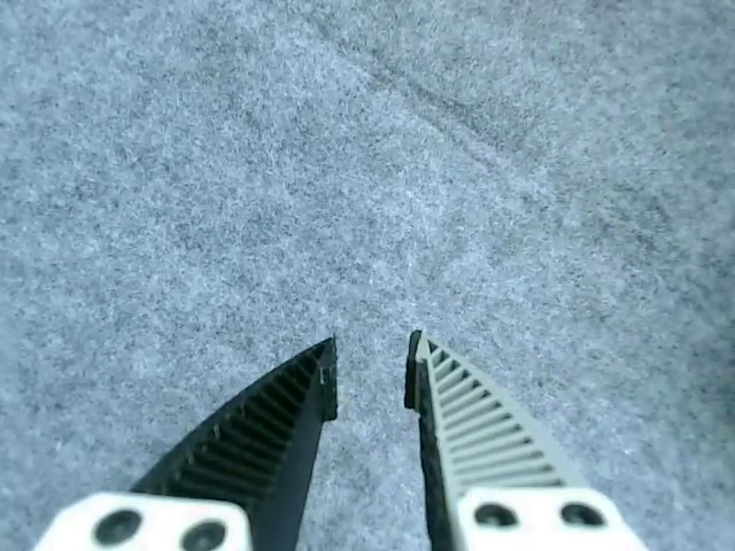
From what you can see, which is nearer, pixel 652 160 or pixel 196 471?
pixel 196 471

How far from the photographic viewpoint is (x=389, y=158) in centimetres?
16.8

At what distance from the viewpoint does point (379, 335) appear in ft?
0.546

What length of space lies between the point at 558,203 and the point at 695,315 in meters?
0.056

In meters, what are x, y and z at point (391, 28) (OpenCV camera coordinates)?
(0.008, -0.080, 0.169)

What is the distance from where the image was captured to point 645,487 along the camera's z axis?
16.5 centimetres

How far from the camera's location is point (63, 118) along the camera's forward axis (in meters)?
0.168

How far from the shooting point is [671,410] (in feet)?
0.544

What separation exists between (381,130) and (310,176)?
2.8 cm

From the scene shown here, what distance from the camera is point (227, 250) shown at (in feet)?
0.548

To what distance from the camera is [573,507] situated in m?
0.072

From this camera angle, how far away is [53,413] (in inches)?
6.47

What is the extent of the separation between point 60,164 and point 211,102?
0.173 feet

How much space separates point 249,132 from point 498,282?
94 millimetres

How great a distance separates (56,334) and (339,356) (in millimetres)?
90

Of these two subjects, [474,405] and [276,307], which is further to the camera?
[276,307]

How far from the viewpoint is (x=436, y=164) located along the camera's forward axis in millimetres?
168

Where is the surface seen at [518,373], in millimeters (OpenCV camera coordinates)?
(48, 32, 166)

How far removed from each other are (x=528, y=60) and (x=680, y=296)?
3.57 inches

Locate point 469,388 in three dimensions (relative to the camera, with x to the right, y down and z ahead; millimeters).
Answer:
(21, 23, 105)
